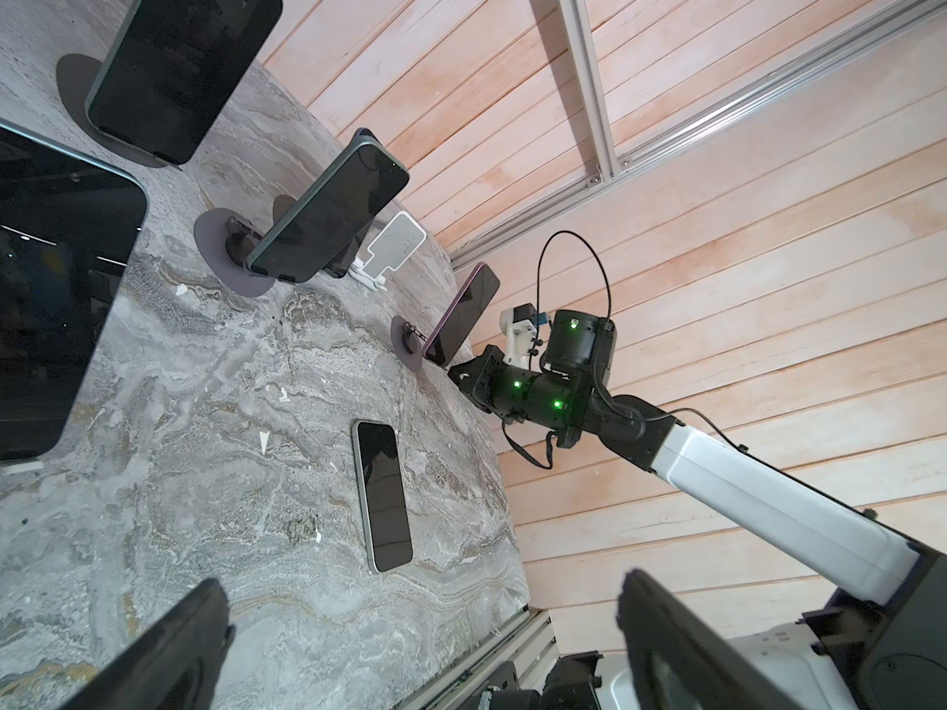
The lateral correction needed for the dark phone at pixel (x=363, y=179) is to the left.
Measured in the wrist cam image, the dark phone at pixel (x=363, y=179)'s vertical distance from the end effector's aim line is 2.6 inches up.
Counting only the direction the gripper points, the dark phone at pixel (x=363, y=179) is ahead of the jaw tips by 11.3 inches.
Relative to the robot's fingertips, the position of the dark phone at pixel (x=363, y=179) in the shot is higher.
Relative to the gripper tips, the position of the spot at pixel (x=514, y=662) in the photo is lower.
